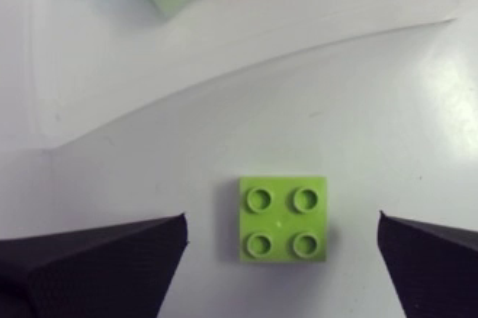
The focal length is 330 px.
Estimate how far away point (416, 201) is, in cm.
13.3
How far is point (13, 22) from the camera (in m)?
0.142
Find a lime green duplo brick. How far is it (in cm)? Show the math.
Location: (284, 201)
Edges: (240, 219), (326, 219)
Size in pixels = 326 - 240 = 86 px
True size ≈ 3.0 cm
Distance from the camera = focal length * true size / size in pixels = 330 * 3.0 / 86 = 11.5 cm
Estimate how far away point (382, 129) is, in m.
0.135
